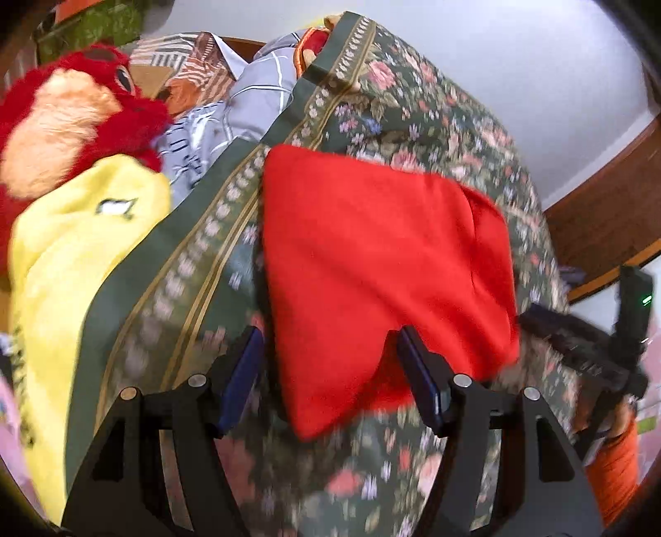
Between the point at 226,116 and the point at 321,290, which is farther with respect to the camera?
the point at 226,116

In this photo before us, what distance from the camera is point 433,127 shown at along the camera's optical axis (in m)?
0.329

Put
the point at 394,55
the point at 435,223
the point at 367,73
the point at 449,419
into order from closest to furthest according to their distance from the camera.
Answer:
the point at 449,419, the point at 435,223, the point at 367,73, the point at 394,55

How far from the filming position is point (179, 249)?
14.3cm

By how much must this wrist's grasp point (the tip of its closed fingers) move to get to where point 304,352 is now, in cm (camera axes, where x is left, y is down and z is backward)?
(1.2, 0.6, 1.2)

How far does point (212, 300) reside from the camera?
0.463ft

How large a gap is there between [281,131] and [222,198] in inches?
4.34

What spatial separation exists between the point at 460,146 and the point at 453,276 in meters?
0.361

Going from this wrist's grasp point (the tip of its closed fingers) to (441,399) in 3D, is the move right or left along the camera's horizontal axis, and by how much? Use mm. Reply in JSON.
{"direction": "right", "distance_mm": 36}

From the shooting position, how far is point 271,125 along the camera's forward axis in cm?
23.6

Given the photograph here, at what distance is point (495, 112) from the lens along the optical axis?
103.9cm

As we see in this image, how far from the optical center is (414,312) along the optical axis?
0.132 metres

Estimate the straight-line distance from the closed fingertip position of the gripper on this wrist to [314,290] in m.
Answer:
0.024

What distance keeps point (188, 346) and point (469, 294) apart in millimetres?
171

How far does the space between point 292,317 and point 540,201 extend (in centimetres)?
71.1

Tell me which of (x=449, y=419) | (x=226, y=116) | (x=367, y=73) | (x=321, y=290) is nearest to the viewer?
(x=449, y=419)

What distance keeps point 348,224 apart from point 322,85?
222 mm

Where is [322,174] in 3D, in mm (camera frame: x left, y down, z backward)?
(6, -64, -168)

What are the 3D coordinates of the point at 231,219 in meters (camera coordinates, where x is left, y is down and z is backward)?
(0.079, -0.038, -0.190)

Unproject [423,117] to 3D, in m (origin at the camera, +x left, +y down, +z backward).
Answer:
(-0.138, -0.222, -0.313)

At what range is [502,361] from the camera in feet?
0.468

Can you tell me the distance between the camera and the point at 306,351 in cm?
11.8

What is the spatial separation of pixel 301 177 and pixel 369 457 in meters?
0.196

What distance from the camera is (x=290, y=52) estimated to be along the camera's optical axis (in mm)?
258

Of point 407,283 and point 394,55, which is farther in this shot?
point 394,55

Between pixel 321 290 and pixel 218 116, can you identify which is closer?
pixel 321 290

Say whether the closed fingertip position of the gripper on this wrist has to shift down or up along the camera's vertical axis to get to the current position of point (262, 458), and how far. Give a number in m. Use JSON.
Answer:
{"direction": "down", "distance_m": 0.063}
